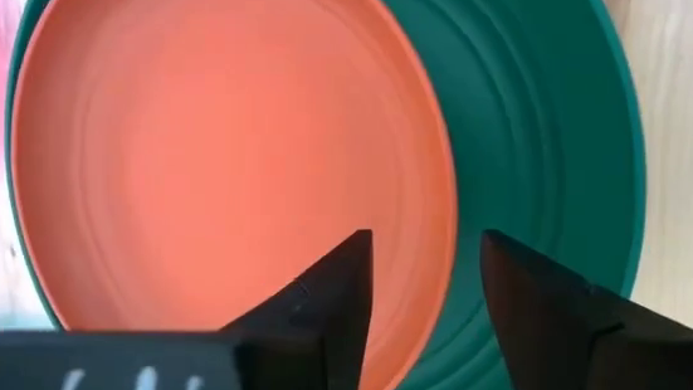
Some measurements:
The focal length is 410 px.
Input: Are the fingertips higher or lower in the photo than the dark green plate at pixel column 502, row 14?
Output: lower
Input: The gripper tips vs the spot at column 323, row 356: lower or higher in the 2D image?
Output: higher
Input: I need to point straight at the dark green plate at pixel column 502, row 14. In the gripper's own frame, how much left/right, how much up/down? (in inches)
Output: 1.2 in to the right / 2.5 in up
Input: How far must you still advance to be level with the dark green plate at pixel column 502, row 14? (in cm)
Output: 5.8 cm
